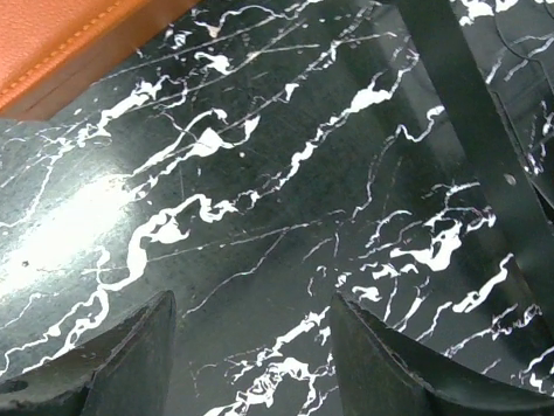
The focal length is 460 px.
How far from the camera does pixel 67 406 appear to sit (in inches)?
2.42

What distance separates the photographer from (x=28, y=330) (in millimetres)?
280

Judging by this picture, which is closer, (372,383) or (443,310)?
(372,383)

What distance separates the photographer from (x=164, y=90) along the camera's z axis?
277 millimetres

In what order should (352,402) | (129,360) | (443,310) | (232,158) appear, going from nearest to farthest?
(129,360) < (352,402) < (232,158) < (443,310)

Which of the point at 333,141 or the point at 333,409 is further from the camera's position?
the point at 333,409

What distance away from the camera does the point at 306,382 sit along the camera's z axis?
336mm

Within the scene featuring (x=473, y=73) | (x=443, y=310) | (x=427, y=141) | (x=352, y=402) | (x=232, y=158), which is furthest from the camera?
(x=443, y=310)

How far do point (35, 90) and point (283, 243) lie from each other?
177 mm

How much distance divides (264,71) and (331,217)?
0.346ft

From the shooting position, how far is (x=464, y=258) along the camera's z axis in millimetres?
351

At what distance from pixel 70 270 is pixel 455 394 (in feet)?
0.872

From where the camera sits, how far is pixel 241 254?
0.307 metres

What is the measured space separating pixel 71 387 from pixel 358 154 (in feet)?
0.877

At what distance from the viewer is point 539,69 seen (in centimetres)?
33.8

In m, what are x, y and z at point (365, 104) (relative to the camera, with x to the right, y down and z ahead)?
(0.058, -0.068, 0.310)

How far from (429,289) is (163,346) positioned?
26.9cm

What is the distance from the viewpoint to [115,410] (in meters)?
0.081

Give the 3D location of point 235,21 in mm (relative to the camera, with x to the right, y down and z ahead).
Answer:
(-25, -111, 281)

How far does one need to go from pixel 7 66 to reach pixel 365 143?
215 millimetres

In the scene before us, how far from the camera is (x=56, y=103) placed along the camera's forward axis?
242mm

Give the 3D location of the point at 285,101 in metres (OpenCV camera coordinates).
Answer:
(0.005, -0.067, 0.296)

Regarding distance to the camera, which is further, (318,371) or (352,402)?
(318,371)
